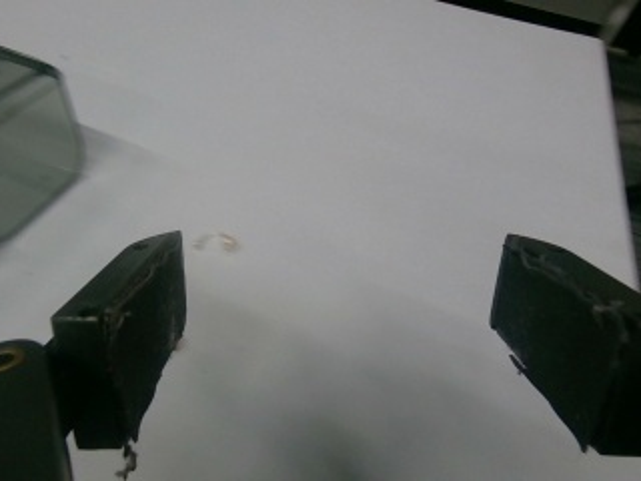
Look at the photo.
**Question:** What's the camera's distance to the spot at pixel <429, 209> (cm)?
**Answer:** Its depth is about 20.6 cm.

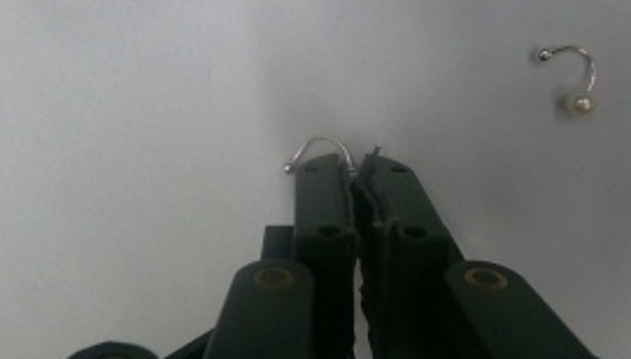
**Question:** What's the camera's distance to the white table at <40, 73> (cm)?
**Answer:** Its depth is about 9.6 cm.

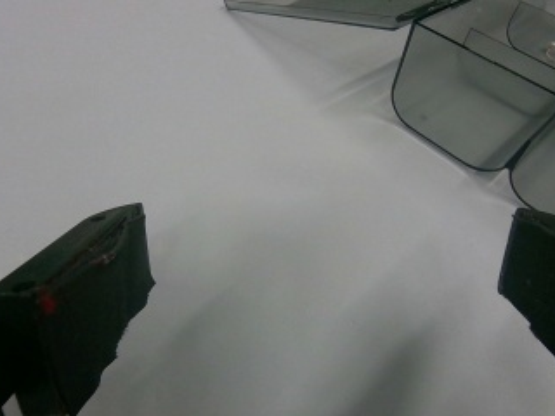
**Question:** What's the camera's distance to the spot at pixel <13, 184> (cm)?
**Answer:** Its depth is about 13.9 cm.

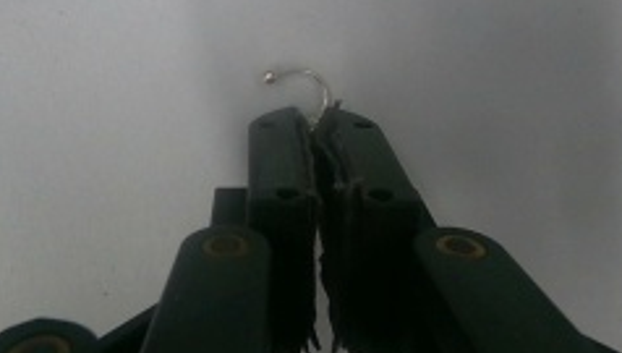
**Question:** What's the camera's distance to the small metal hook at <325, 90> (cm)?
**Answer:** Its depth is about 10.3 cm.

